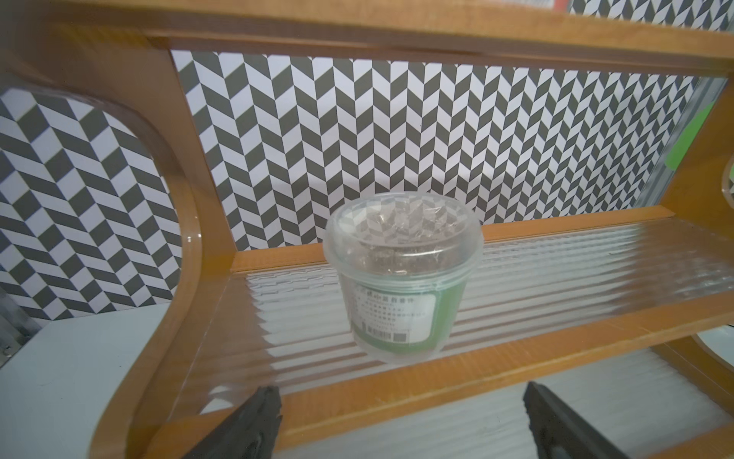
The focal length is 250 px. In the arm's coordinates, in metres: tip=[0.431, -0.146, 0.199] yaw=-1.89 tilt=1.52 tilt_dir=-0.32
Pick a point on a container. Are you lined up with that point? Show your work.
Container: at (401, 285)
Where the gripper would land if it went straight down: (389, 426)
Error right in the image ≈ 0.005 m
Error up in the image ≈ 0.024 m
Image right, in the arm's axes = (cos(yaw), sin(yaw)) = (cos(-1.89), sin(-1.89)) = (-0.314, -0.949)
Image up, in the arm's axes = (-sin(yaw), cos(yaw)) = (0.949, -0.314)
Move = error right · image right + error up · image up = 0.005 · (-0.314, -0.949) + 0.024 · (0.949, -0.314) = (0.021, -0.012) m
Target = tip + move = (0.431, -0.146) + (0.021, -0.012) = (0.452, -0.158) m
Distance to move = √(0.021² + (-0.012)²) = 0.024 m
Lined up (within 0.02 m)? 0.024 ≥ 0.02, so no
